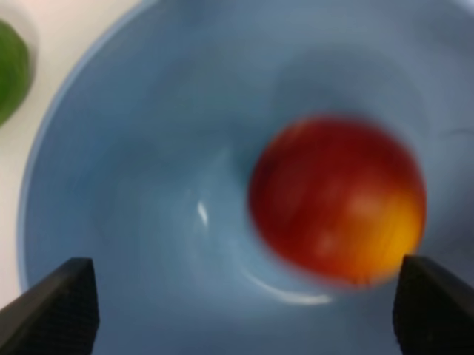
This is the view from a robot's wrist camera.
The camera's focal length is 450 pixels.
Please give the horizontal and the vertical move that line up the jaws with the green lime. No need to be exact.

Left by 11 centimeters, then up by 4 centimeters

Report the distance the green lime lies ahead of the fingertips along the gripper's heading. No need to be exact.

14 centimeters

